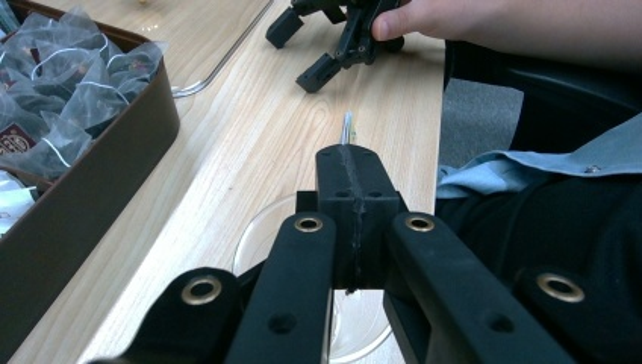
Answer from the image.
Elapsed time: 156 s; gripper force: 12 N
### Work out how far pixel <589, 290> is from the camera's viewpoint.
Around 0.059 m.

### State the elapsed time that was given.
156 s

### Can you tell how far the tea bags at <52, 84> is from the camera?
Close to 0.205 m.

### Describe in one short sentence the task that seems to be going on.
A gripper is holding a thin metallic item above a clear round dish on a table.

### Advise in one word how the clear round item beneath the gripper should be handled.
Carefully

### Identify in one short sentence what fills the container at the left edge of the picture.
It is filled with tea bags in sheer, see-through pouches.

